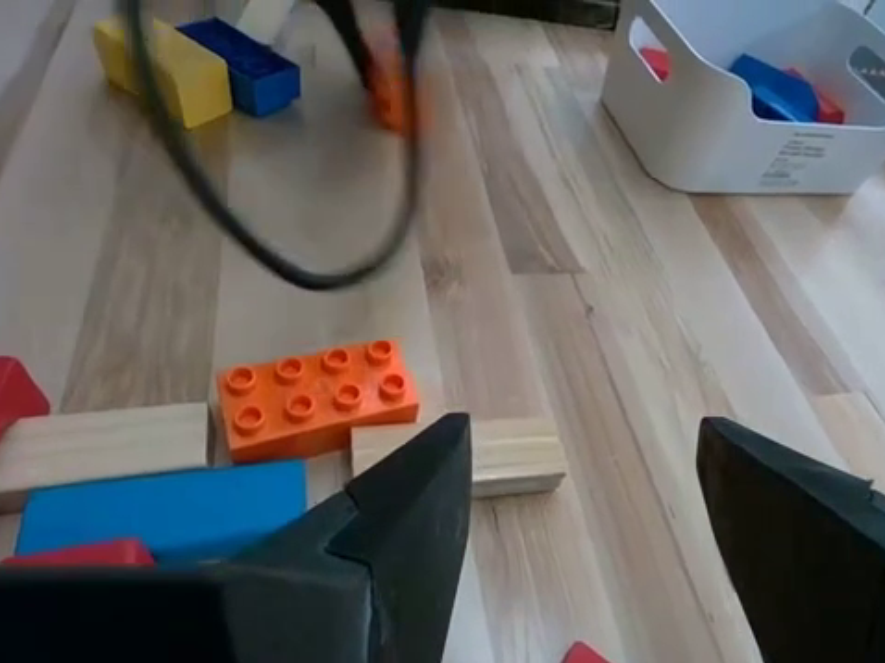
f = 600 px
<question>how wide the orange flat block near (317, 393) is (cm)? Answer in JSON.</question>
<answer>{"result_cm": 3.5}</answer>
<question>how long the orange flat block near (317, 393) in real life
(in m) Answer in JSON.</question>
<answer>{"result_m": 0.063}</answer>
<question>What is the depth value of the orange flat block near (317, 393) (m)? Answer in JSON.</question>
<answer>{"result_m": 0.209}</answer>
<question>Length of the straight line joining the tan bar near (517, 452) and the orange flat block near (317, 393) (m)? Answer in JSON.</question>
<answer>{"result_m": 0.073}</answer>
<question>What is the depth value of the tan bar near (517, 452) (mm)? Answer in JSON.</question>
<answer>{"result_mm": 219}</answer>
